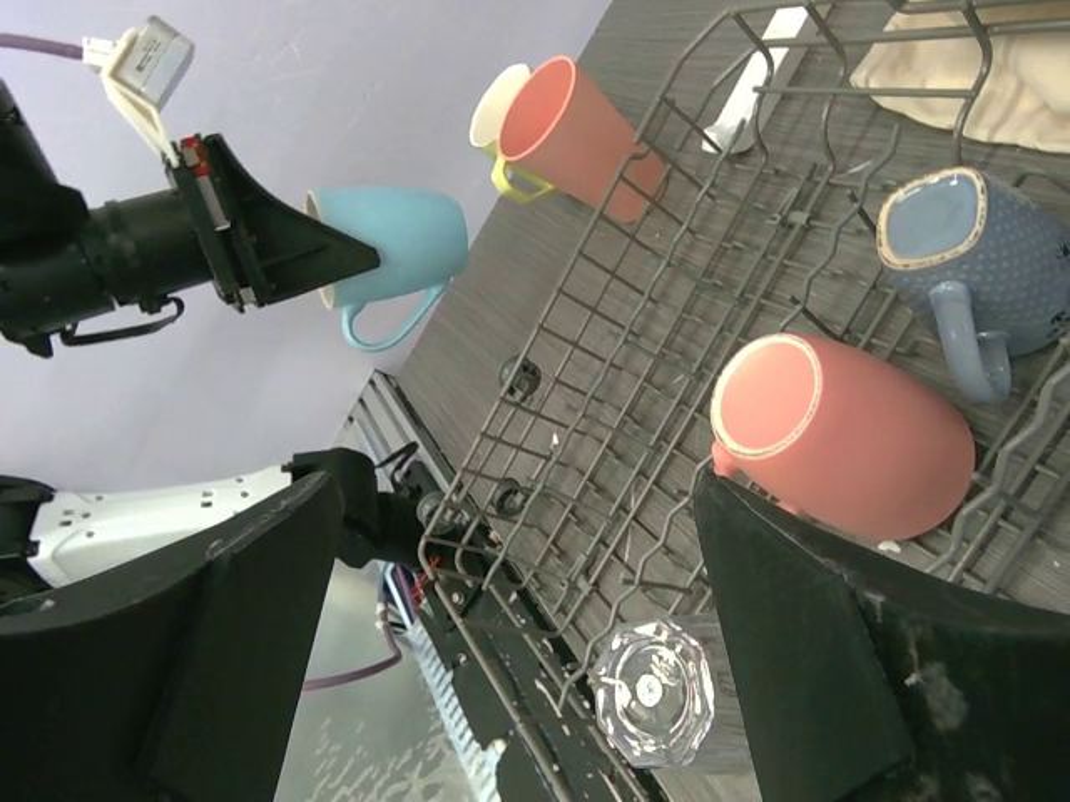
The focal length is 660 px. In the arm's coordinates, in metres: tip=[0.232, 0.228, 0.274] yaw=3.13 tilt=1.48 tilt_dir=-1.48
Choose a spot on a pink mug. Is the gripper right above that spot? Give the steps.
Pink mug: pixel (856, 446)
Where the gripper would land: (927, 651)
Gap right in the picture ≈ 0.024 m, after correcting for the viewing angle (in raw pixels, the point is left of the landing spot)
Gap up in the picture ≈ 0.063 m
Picture right, in the arm's axes = (cos(yaw), sin(yaw)) = (cos(3.13), sin(3.13)) = (-1.000, 0.012)
Picture up, in the arm's axes = (-sin(yaw), cos(yaw)) = (-0.012, -1.000)
Move = gap right × picture right + gap up × picture up = 0.024 × (-1.000, 0.012) + 0.063 × (-0.012, -1.000) = (-0.025, -0.063) m
Goal = tip + move = (0.232, 0.228) + (-0.025, -0.063) = (0.207, 0.165) m
Length of the move = √((-0.025)² + (-0.063)²) = 0.068 m
Lined up (within 0.02 m)? 0.068 ≥ 0.02, so no
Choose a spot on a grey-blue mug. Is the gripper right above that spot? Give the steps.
Grey-blue mug: pixel (975, 258)
Where the gripper would land: (927, 651)
Gap right in the picture ≈ 0.088 m
Gap up in the picture ≈ 0.123 m
Picture right, in the arm's axes = (cos(yaw), sin(yaw)) = (cos(3.13), sin(3.13)) = (-1.000, 0.012)
Picture up, in the arm's axes = (-sin(yaw), cos(yaw)) = (-0.012, -1.000)
Move = gap right × picture right + gap up × picture up = 0.088 × (-1.000, 0.012) + 0.123 × (-0.012, -1.000) = (-0.089, -0.122) m
Goal = tip + move = (0.232, 0.228) + (-0.089, -0.122) = (0.143, 0.106) m
Length of the move = √((-0.089)² + (-0.122)²) = 0.151 m
Lined up (within 0.02 m)? 0.151 ≥ 0.02, so no
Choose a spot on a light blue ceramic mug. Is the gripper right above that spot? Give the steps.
Light blue ceramic mug: pixel (418, 233)
Where the gripper would land: (927, 651)
Gap right in the picture ≈ -0.181 m
Gap up in the picture ≈ 0.279 m
Picture right, in the arm's axes = (cos(yaw), sin(yaw)) = (cos(3.13), sin(3.13)) = (-1.000, 0.012)
Picture up, in the arm's axes = (-sin(yaw), cos(yaw)) = (-0.012, -1.000)
Move = gap right × picture right + gap up × picture up = -0.181 × (-1.000, 0.012) + 0.279 × (-0.012, -1.000) = (0.178, -0.281) m
Goal = tip + move = (0.232, 0.228) + (0.178, -0.281) = (0.410, -0.053) m
Length of the move = √(0.178² + (-0.281)²) = 0.333 m
Lined up (within 0.02 m)? 0.333 ≥ 0.02, so no
